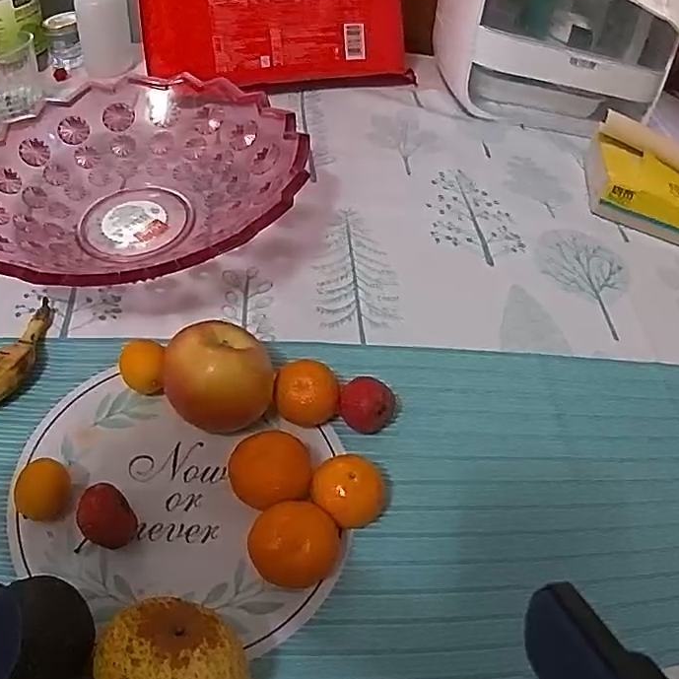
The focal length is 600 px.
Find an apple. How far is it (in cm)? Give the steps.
Location: (220, 373)
Edges: (160, 372), (274, 382)
Apparent span = sqrt((274 - 160)**2 + (382 - 372)**2) = 114 px
Actual span ~ 6.4 cm
Distance from the camera = focal length * actual span / apparent span = 600 * 6.4 / 114 = 33.7 cm
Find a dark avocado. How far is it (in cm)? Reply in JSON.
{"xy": [43, 643], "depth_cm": 24.8}
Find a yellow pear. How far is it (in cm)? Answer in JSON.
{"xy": [171, 667], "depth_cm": 23.5}
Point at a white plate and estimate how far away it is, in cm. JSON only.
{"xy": [164, 502], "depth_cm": 33.9}
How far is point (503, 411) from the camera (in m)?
0.378
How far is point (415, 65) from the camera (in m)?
0.646
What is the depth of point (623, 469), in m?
0.355
